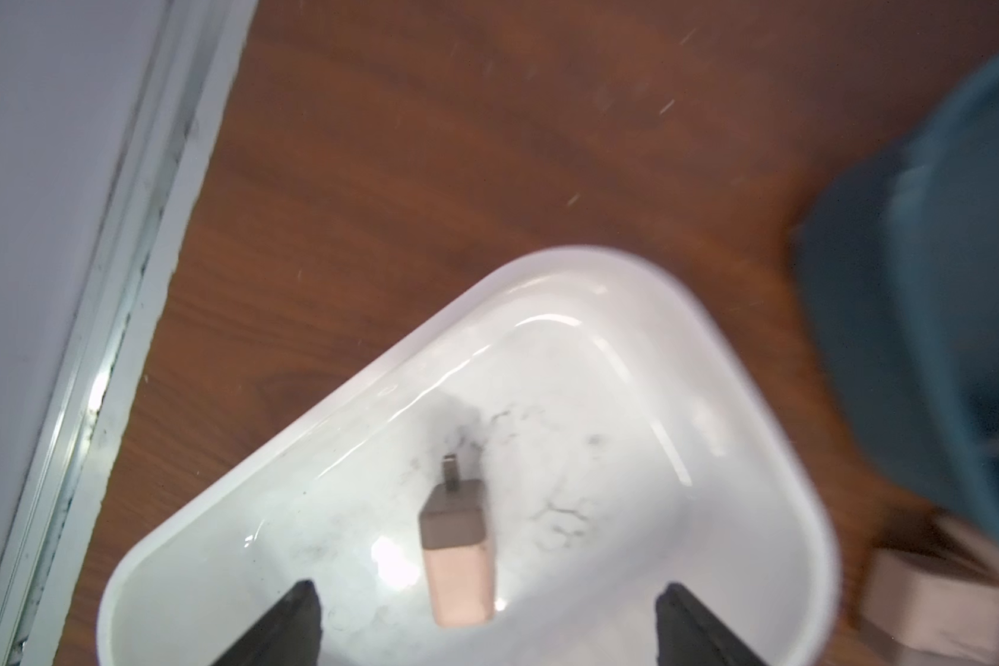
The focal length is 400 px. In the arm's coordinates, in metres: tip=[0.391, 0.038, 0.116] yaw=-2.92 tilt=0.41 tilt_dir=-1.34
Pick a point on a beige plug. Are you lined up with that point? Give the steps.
Beige plug: at (454, 518)
Spot straight below the gripper: (484, 446)
Gap right in the picture ≈ -0.012 m
Gap up in the picture ≈ -0.019 m
Picture right, in the arm's axes = (cos(yaw), sin(yaw)) = (cos(-2.92), sin(-2.92)) = (-0.976, -0.220)
Picture up, in the arm's axes = (-sin(yaw), cos(yaw)) = (0.220, -0.976)
Move = gap right × picture right + gap up × picture up = -0.012 × (-0.976, -0.220) + (-0.019) × (0.220, -0.976) = (0.008, 0.021) m
Goal = tip + move = (0.391, 0.038) + (0.008, 0.021) = (0.399, 0.059) m
Distance to move = √(0.008² + 0.021²) = 0.022 m
Lined up (within 0.02 m)? 0.022 ≥ 0.02, so no
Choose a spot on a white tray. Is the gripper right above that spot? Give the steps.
White tray: at (576, 376)
Spot straight below the gripper: (484, 446)
Gap right in the picture ≈ 0.045 m
Gap up in the picture ≈ 0.032 m
Picture right, in the arm's axes = (cos(yaw), sin(yaw)) = (cos(-2.92), sin(-2.92)) = (-0.976, -0.220)
Picture up, in the arm's axes = (-sin(yaw), cos(yaw)) = (0.220, -0.976)
Move = gap right × picture right + gap up × picture up = 0.045 × (-0.976, -0.220) + 0.032 × (0.220, -0.976) = (-0.037, -0.041) m
Goal = tip + move = (0.391, 0.038) + (-0.037, -0.041) = (0.354, -0.003) m
Distance to move = √((-0.037)² + (-0.041)²) = 0.055 m
Lined up (within 0.02 m)? 0.055 ≥ 0.02, so no
